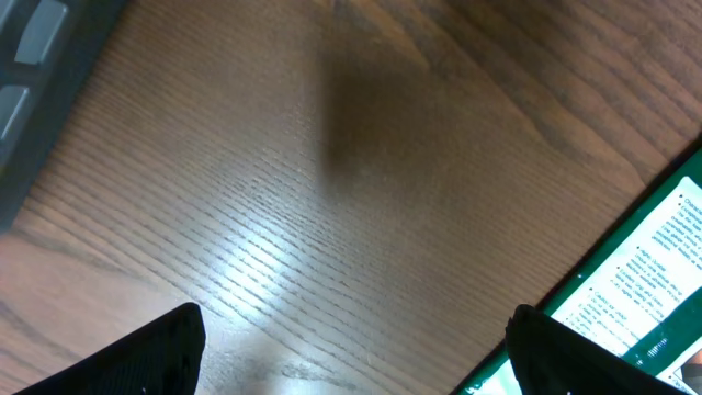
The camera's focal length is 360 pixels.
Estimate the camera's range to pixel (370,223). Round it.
Around 20 cm.
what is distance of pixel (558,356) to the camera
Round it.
Around 7 cm.
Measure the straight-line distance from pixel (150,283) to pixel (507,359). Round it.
Around 21 cm.
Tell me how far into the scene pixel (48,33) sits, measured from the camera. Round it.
Around 14 cm.
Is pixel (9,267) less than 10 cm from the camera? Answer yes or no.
No.
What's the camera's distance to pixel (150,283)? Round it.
Around 20 cm.
